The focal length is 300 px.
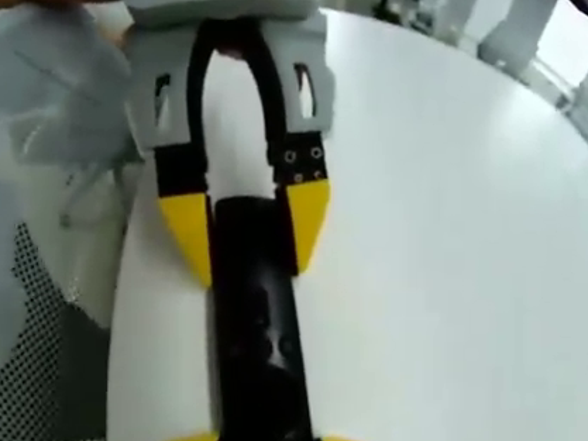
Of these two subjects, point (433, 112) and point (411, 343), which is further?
point (433, 112)

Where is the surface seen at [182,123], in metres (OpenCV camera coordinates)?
(-0.046, -0.044, 0.119)

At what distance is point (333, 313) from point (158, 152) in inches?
4.52

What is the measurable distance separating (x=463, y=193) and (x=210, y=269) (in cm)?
21.2

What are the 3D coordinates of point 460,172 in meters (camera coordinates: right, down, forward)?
(0.153, -0.052, 0.245)

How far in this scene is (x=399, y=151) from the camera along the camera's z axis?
24.1 cm

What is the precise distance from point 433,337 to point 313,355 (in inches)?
2.87

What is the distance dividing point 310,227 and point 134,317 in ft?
0.32

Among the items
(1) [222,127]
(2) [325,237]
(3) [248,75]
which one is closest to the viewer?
(2) [325,237]

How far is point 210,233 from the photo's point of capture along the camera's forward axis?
13.5 centimetres

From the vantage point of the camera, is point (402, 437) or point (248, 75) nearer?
point (402, 437)

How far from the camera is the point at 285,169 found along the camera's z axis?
13.3 cm

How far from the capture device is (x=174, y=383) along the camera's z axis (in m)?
0.11

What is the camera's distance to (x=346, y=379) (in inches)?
5.03

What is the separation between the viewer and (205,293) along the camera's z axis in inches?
5.59

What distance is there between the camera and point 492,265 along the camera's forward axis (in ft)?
0.62

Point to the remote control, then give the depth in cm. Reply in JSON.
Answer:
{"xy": [261, 338], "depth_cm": 11.8}

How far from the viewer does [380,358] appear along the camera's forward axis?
0.448 feet
